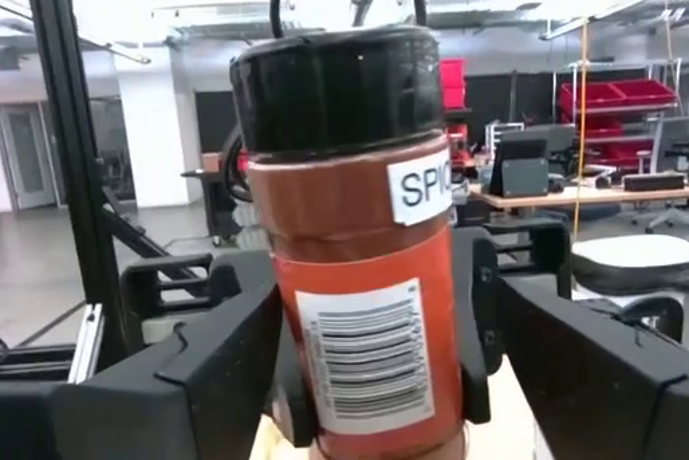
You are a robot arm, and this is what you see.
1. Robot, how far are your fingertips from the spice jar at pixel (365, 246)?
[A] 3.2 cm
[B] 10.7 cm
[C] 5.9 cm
A
